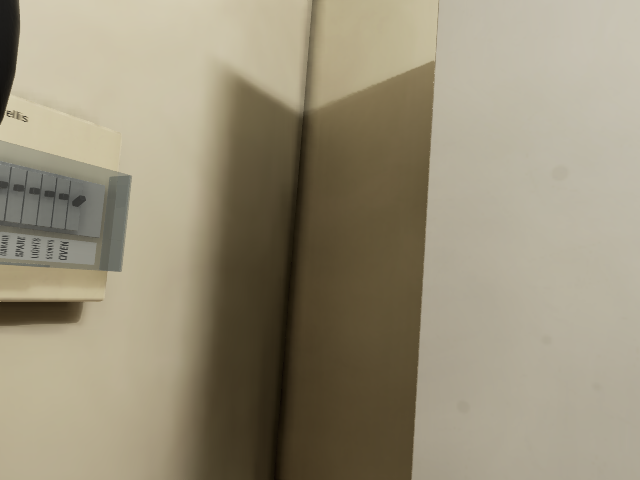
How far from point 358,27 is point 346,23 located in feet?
0.126

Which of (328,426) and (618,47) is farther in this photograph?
(328,426)

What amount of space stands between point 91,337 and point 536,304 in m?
0.625

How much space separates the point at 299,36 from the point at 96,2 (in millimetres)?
582

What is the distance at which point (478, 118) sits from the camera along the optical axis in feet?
1.691

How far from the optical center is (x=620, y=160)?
0.446m

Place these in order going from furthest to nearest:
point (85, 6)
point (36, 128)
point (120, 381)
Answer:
point (120, 381), point (85, 6), point (36, 128)

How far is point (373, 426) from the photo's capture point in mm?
1061

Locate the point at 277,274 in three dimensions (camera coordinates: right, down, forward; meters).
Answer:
(-0.101, 0.082, 1.163)

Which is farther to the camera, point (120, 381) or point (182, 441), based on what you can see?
point (182, 441)

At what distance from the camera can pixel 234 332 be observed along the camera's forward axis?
1032 mm

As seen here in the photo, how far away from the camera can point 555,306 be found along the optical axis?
1.508 feet

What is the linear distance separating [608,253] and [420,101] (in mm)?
722

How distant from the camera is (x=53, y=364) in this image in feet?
2.273

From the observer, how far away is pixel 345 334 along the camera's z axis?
111.8cm

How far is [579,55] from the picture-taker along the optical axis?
473mm

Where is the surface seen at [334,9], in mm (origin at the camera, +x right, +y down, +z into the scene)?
(37, -581, 1232)

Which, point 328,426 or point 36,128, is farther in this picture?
point 328,426

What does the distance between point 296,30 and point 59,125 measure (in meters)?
0.753

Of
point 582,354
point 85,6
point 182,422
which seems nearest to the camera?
point 582,354

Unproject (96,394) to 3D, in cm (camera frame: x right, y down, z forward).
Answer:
(-34.4, 23.8, 75.3)

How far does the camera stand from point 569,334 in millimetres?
451

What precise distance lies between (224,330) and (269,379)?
0.213 m
